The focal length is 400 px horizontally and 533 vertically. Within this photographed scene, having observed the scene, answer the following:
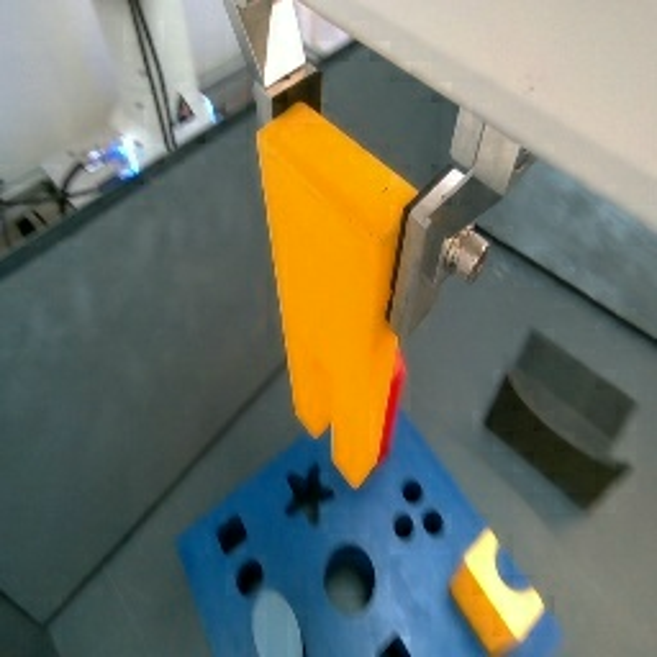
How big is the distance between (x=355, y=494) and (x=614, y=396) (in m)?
0.306

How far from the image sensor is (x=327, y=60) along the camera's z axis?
561 mm

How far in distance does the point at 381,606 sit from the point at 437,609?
1.78 inches

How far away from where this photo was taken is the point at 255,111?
0.481 m

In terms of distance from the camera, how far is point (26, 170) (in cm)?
75.9

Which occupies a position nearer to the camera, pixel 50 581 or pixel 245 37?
pixel 245 37

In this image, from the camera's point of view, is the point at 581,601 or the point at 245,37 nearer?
the point at 245,37

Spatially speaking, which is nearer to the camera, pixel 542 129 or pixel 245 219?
pixel 542 129

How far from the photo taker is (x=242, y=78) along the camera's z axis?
0.894 m

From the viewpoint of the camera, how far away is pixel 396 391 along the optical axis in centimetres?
32.2

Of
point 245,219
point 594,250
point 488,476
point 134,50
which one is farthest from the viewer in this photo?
point 594,250

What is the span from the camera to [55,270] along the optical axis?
36.4cm

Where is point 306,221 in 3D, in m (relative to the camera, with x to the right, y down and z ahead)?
(-0.005, -0.027, 0.132)

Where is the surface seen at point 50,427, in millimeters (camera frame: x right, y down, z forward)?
(-245, 65, 361)

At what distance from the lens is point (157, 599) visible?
14.56 inches

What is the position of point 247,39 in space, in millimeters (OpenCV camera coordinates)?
(-23, -69, 126)

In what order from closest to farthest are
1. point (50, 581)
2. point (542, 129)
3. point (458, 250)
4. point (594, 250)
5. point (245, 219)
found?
point (542, 129), point (458, 250), point (50, 581), point (245, 219), point (594, 250)

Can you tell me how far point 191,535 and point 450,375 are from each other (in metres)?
0.320

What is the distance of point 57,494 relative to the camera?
0.364 meters

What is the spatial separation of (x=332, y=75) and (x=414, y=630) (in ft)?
1.606

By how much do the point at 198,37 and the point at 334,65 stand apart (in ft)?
1.674

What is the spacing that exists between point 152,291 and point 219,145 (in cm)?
14.5

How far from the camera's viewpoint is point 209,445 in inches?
17.43
